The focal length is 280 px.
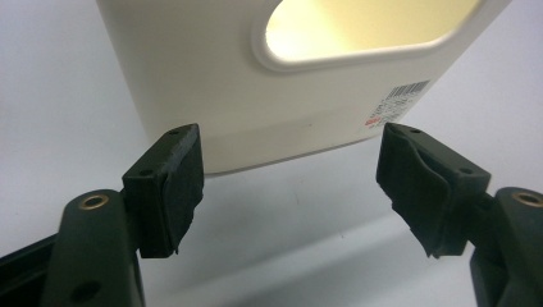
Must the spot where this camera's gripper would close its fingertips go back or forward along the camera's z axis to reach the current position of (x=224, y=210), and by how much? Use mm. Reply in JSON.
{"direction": "forward", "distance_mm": 42}

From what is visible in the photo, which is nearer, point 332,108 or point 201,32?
point 201,32

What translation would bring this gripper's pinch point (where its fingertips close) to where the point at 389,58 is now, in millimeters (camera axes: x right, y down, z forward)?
(42, -33, 2)

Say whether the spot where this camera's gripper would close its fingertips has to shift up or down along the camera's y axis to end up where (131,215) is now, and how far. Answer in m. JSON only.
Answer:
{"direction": "down", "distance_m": 0.021}

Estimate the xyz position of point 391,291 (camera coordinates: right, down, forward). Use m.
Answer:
(0.061, 0.070, 0.141)

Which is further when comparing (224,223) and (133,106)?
(133,106)

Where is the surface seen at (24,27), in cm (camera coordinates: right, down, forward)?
(-17.9, -9.2, 20.1)

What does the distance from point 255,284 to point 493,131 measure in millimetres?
227

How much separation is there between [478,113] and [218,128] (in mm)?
238

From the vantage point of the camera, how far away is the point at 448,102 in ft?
0.774

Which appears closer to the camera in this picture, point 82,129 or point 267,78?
point 267,78

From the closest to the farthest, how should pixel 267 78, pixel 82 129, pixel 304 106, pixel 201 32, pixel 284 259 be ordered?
1. pixel 201 32
2. pixel 267 78
3. pixel 304 106
4. pixel 284 259
5. pixel 82 129

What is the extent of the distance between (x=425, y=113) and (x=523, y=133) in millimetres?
88

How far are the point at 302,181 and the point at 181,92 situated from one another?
0.097 metres

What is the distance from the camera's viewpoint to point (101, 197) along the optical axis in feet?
0.236

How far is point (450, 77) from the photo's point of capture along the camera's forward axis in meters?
0.258

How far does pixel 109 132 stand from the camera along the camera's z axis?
165mm

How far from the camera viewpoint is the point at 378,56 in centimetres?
10.6

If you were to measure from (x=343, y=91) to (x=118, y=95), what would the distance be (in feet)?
0.478

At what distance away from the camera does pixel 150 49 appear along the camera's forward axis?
0.078 meters

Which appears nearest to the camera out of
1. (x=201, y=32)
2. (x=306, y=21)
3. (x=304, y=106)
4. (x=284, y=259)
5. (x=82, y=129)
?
(x=201, y=32)

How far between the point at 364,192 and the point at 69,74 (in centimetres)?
20.7

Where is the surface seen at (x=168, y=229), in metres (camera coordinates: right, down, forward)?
(-0.028, 0.021, 0.076)

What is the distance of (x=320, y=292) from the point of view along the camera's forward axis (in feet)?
0.443

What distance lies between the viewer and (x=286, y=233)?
149mm

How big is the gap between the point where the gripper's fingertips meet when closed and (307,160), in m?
0.073

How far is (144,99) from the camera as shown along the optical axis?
0.330 ft
